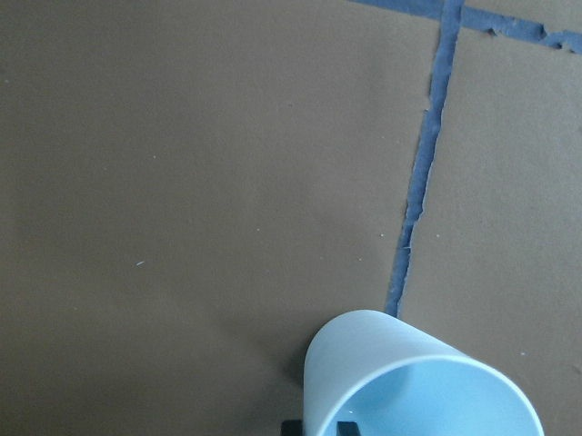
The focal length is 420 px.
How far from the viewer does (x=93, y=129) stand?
0.194 meters

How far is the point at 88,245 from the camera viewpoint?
19.8cm

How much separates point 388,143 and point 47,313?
181 mm

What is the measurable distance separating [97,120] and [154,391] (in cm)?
13.1

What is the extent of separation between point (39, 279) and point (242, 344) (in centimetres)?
10.0

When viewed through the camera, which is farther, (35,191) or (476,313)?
(476,313)

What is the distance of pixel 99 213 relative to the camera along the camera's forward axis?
197 mm

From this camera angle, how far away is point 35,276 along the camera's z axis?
0.197 m

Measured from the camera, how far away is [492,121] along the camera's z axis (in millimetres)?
209

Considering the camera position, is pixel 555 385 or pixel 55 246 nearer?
pixel 55 246

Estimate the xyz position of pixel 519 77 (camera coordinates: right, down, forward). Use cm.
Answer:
(11.3, -7.1, 20.8)

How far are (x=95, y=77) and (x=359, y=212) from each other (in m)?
0.137

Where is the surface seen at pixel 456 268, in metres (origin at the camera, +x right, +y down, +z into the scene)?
(0.083, 0.024, 0.213)

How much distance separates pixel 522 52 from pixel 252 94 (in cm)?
13.4

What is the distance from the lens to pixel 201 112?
19.7 cm

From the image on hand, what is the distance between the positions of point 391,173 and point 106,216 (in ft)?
0.449

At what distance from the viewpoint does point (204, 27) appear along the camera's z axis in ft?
0.638

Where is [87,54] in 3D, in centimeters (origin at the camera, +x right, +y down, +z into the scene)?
(-9.2, -7.6, 19.1)

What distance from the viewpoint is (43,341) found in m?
0.200

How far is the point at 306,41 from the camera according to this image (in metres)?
0.199
